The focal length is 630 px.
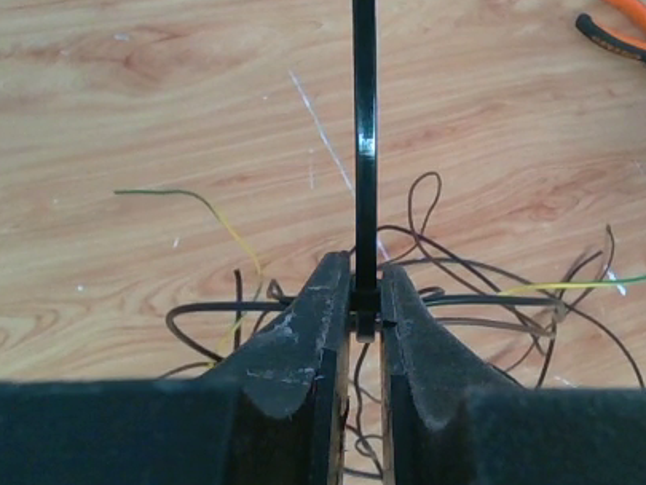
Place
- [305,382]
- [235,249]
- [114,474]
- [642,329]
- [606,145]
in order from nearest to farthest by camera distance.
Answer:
1. [114,474]
2. [305,382]
3. [235,249]
4. [642,329]
5. [606,145]

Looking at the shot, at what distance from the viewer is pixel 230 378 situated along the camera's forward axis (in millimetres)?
81

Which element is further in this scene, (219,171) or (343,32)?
(343,32)

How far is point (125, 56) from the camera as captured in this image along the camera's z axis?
1.481 ft

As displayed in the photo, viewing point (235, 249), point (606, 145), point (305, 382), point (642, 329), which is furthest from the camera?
point (606, 145)

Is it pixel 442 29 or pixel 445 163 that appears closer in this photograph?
pixel 445 163

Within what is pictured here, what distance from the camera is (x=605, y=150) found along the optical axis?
492mm

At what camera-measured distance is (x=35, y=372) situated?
1.273 ft

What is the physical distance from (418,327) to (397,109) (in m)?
0.39

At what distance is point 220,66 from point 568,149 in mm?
281

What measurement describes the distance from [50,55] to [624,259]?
451 millimetres

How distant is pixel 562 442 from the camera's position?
3.3 centimetres

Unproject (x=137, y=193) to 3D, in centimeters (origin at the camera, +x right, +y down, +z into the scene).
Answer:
(-12.4, -3.3, 42.6)

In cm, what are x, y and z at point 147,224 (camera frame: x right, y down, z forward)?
(-11.6, -1.3, 42.1)

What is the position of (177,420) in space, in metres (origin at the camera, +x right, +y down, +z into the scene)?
(-0.008, 0.010, 0.037)

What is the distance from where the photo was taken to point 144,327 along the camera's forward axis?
404 mm

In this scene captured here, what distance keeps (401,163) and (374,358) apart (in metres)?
0.14

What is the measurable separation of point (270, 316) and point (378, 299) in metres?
0.29

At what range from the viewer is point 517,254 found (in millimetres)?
455

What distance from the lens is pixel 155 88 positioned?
1.472 feet

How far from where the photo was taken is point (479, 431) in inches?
1.59

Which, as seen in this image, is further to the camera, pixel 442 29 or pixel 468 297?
pixel 442 29

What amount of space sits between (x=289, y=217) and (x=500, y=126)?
18.6 cm
